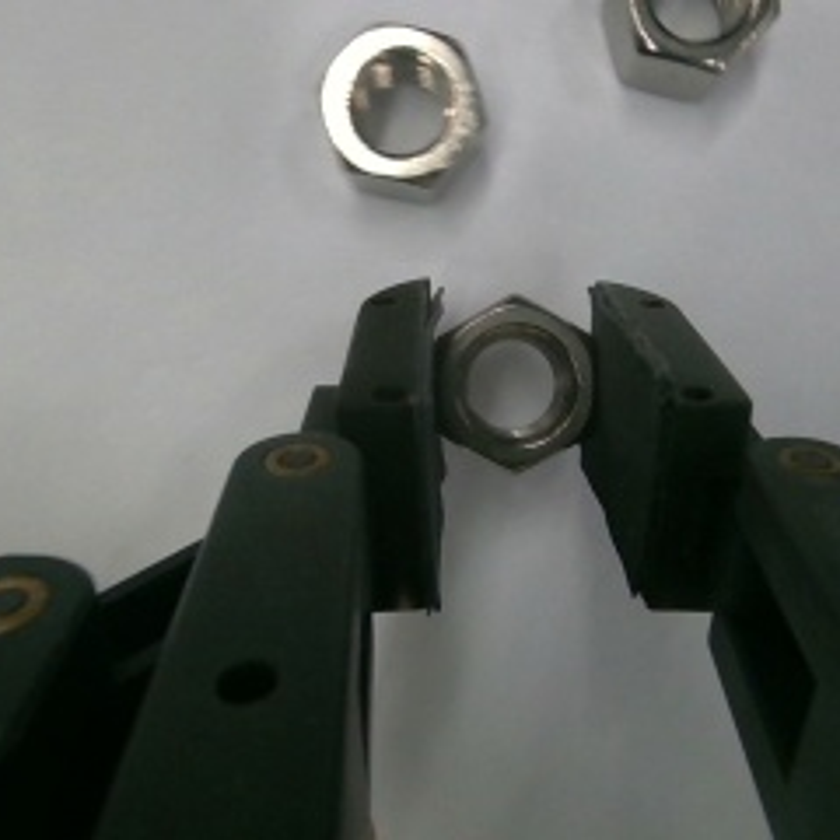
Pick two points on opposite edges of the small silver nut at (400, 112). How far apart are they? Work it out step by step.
Physical size ~ 2.2 cm
Edge pixels: (323, 112), (484, 112)
Size in pixels = 484 - 323 = 161 px
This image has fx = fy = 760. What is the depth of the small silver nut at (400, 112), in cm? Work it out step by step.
Depth = focal length * physical size / size in pixels = 760 * 2.2 / 161 = 10.4 cm
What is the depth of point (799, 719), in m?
0.072
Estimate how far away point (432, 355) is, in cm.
9.9
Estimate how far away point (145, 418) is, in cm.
11.5
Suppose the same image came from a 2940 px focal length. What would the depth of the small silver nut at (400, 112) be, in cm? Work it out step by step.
Depth = focal length * physical size / size in pixels = 2940 * 2.2 / 161 = 40.2 cm
